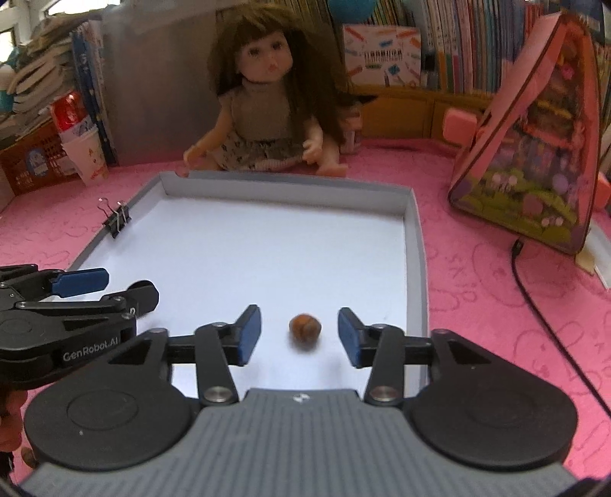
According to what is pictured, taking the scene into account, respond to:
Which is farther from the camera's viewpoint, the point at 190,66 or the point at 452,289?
the point at 190,66

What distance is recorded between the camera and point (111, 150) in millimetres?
427

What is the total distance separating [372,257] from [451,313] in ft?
0.28

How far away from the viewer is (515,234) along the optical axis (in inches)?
9.95

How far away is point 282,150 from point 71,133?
1.202 feet

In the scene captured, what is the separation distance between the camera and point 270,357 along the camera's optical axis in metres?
0.18

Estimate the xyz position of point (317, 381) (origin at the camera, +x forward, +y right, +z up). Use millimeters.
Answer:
(168, 10, -89)

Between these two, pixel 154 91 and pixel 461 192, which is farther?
pixel 154 91

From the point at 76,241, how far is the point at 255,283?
0.27 meters

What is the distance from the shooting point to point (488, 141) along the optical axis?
22.3 cm

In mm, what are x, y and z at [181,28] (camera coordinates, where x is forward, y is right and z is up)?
(322, -189, 338)

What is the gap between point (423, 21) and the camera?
302mm

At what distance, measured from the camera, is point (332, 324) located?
0.20m

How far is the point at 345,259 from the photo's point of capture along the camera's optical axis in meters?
0.24

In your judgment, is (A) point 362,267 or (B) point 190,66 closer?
(A) point 362,267

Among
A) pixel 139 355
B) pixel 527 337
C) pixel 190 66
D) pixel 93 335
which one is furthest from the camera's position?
pixel 190 66

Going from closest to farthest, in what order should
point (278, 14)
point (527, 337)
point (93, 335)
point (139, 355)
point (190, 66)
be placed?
1. point (139, 355)
2. point (93, 335)
3. point (527, 337)
4. point (278, 14)
5. point (190, 66)

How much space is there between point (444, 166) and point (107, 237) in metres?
0.44

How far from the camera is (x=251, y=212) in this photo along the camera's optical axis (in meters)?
0.30

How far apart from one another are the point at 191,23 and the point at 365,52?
0.27 meters

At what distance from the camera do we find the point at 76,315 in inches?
4.19

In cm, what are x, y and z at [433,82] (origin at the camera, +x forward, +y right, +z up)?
(35.5, 20.2, 24.7)

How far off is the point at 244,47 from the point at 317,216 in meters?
0.21
